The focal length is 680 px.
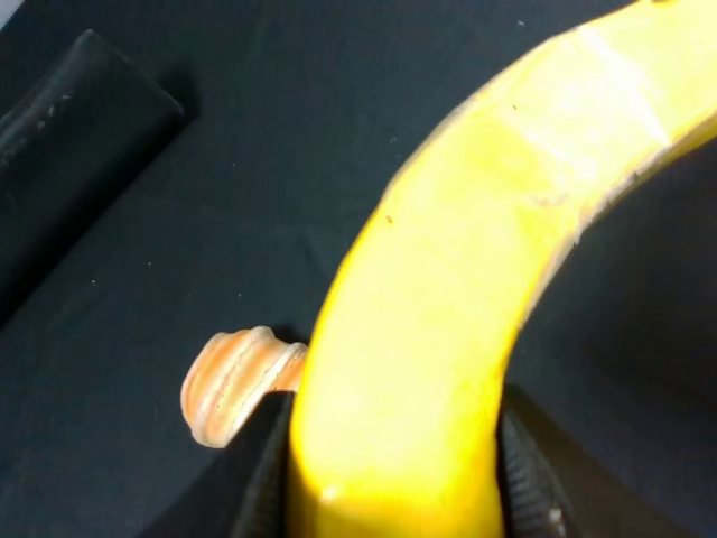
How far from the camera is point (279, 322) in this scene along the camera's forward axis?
0.332 m

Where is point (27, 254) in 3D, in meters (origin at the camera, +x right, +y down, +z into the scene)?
(-0.170, -0.005, 0.354)

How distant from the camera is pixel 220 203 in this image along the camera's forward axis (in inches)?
14.14

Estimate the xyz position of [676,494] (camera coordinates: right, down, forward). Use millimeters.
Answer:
(124, 90, 269)

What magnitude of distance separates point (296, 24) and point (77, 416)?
241 millimetres

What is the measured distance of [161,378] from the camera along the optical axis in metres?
0.352

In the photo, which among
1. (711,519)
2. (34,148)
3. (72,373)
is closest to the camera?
(711,519)

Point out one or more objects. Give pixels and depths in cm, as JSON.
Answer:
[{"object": "black case", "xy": [66, 147], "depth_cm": 33.0}]

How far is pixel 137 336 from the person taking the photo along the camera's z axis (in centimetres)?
35.9

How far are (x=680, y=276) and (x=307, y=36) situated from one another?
225mm

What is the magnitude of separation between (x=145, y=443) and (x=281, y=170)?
0.156m

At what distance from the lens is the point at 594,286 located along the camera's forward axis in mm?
299

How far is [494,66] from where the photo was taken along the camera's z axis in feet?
1.119

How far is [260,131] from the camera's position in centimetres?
36.4

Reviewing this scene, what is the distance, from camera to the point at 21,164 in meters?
0.316

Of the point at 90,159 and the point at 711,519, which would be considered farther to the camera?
the point at 90,159

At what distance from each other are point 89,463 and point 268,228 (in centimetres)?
15.1

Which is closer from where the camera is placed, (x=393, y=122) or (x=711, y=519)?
(x=711, y=519)
